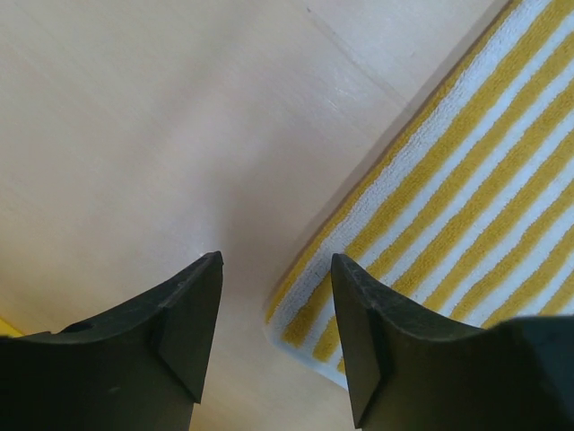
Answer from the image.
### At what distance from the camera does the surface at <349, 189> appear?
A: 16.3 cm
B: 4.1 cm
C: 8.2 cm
A

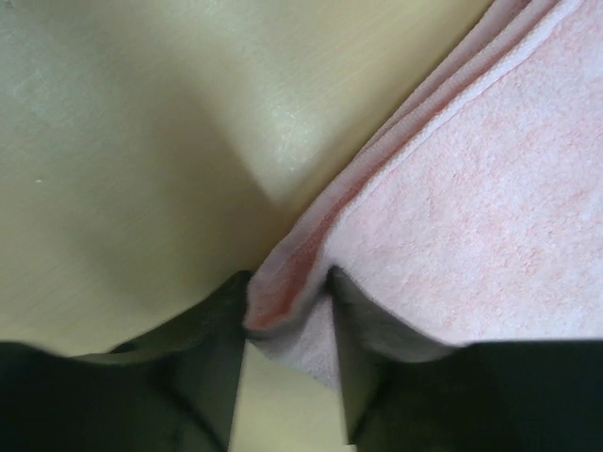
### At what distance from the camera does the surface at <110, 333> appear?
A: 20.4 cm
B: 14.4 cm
B

